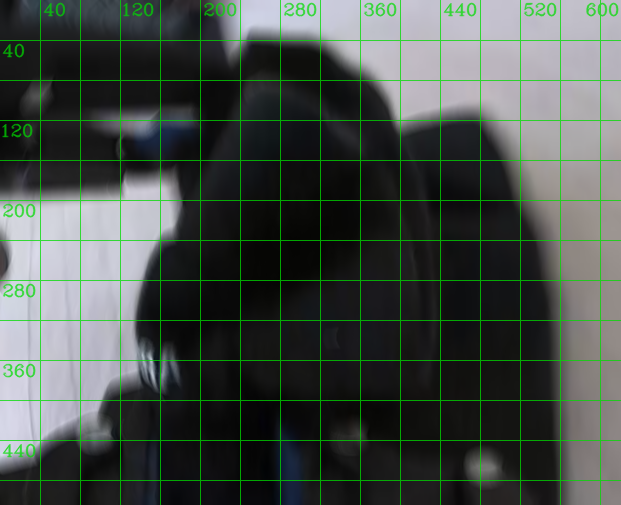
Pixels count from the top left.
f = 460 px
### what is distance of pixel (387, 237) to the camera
Maybe 8.8 cm.

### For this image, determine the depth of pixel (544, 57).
29.7 cm, roughly.

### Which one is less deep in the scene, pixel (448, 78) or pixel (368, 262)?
That would be pixel (368, 262).

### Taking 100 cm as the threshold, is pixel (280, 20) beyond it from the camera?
no

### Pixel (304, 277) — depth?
The camera is 8.8 cm from pixel (304, 277).

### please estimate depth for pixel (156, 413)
Depth: 8.7 cm.

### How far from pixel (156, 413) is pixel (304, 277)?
Roughly 4.2 cm.

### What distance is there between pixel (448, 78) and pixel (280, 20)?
It comes to 24.8 cm.

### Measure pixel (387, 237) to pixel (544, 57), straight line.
They're about 30.6 cm apart.

